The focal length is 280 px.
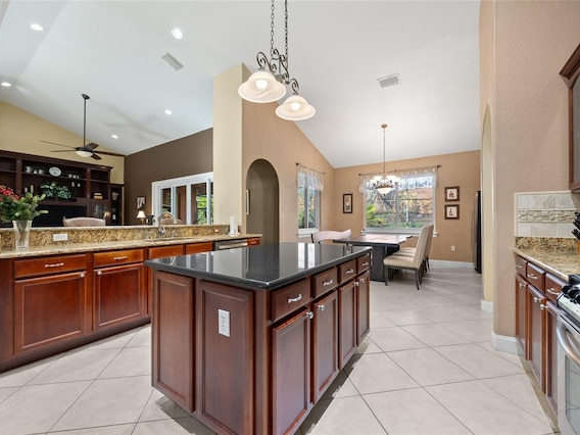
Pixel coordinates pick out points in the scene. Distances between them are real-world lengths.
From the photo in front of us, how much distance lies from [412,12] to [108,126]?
6780 mm

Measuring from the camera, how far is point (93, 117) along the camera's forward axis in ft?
20.8

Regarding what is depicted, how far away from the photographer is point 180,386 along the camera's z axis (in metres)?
1.43

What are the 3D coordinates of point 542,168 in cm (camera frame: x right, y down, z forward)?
(198, -38, 226)

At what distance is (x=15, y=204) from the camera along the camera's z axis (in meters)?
2.10

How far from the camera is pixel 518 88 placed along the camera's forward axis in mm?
2309

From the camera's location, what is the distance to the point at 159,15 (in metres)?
3.32

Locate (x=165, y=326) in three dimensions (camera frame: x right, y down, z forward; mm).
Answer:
(-690, 603, 1501)

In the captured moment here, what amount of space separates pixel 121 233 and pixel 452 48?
4.63 m

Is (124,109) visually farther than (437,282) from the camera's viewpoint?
Yes

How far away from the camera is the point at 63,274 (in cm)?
212

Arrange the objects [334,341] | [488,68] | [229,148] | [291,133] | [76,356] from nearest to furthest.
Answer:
[334,341]
[76,356]
[488,68]
[229,148]
[291,133]

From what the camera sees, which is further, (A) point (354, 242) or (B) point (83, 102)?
(B) point (83, 102)

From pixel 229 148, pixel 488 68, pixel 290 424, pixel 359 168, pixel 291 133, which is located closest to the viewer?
pixel 290 424

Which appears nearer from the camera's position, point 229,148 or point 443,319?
point 443,319

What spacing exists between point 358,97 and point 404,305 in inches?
131

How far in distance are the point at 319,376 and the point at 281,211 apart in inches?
154

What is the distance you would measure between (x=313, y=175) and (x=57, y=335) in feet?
17.4

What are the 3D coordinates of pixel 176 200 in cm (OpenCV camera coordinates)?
(-291, -43, 691)

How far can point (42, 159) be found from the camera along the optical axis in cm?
662

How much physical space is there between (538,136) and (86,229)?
4.14 metres

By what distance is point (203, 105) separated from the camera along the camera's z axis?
16.9ft

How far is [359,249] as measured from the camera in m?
2.16
